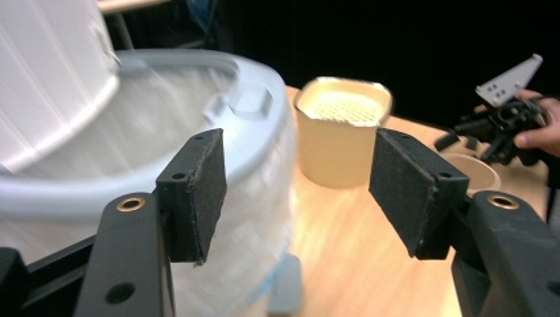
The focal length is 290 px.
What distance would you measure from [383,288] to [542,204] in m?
0.304

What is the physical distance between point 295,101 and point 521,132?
1.089 ft

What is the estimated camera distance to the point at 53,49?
0.667 ft

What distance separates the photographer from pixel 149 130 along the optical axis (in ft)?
0.994

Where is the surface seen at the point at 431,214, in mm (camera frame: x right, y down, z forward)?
(41, 15, 77)

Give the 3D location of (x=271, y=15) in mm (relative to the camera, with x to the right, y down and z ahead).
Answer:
(-48, -783, 1558)

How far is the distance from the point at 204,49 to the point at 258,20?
20.71 inches

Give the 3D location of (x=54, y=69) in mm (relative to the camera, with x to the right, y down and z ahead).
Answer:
(-162, -64, 204)

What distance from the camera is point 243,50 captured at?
1652 mm

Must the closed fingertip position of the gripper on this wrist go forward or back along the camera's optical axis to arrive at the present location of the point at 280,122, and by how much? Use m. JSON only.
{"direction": "forward", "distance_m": 0.058}

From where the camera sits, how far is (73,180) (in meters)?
0.236

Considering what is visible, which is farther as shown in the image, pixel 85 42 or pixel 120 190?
pixel 85 42

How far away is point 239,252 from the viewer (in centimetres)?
16.5

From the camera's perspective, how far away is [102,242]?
6.0 cm

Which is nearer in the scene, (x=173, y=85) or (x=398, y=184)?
(x=398, y=184)

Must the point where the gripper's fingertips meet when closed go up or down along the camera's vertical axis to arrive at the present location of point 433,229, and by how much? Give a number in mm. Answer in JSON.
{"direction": "down", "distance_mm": 18}

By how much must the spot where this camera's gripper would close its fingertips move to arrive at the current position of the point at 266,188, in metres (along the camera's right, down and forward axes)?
(-0.018, 0.014, 0.047)

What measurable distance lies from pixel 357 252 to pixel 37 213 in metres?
0.343

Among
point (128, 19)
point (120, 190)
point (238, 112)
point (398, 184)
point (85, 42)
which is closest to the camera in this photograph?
point (398, 184)

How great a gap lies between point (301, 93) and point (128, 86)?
26.9 cm

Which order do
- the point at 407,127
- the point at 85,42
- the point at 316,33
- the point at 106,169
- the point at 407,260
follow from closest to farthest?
the point at 85,42, the point at 106,169, the point at 407,260, the point at 407,127, the point at 316,33

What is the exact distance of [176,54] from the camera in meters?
0.263

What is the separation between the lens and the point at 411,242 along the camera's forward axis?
0.085 meters

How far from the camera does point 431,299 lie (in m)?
0.326

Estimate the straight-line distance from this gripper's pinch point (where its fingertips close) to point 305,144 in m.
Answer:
0.337

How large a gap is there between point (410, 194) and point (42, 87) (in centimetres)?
23.7

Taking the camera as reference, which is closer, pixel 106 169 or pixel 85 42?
pixel 85 42
